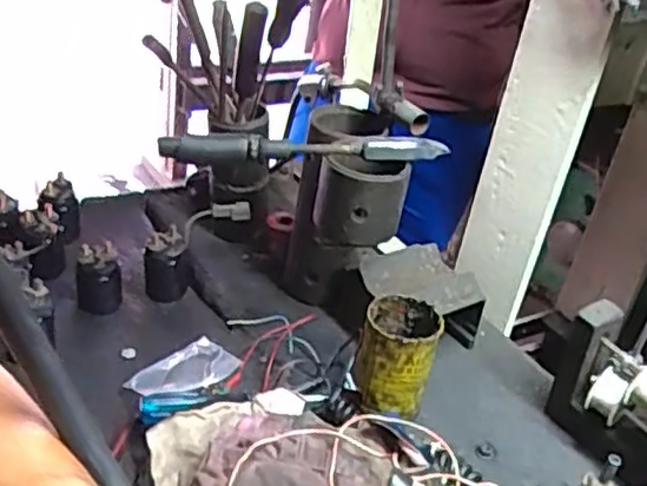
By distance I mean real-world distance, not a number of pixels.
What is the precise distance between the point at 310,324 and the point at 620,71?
0.597 m

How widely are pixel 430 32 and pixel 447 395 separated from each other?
64.5 cm

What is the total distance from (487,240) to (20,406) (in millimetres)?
829

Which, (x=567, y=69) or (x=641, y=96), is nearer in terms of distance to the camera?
(x=567, y=69)

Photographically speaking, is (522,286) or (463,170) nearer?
(522,286)

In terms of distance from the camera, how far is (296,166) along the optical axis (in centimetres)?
116.2

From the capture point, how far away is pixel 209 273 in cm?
95.3

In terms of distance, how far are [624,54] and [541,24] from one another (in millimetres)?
181

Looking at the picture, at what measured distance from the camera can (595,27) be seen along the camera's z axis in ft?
2.714

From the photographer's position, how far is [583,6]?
838 millimetres

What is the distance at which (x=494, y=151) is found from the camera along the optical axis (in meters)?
1.039

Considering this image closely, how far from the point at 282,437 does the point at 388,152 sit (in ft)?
0.986

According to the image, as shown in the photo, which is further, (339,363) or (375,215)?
(339,363)

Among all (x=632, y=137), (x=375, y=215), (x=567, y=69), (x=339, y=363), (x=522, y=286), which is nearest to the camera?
(x=375, y=215)

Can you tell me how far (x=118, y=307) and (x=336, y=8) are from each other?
73.1 centimetres

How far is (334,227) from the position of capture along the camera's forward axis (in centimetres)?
74.4

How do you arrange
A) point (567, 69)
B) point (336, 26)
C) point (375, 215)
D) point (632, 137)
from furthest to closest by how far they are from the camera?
point (336, 26)
point (632, 137)
point (567, 69)
point (375, 215)

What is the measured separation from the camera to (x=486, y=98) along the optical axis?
1224 mm

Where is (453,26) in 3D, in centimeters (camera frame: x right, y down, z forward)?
(21.0, -35.1, 118.6)

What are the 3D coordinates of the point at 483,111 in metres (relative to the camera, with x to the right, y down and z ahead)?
(0.274, -0.224, 1.249)

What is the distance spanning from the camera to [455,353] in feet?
2.880

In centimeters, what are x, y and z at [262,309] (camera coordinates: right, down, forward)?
(-7.5, 8.1, 88.8)

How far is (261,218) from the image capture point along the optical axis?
3.316ft
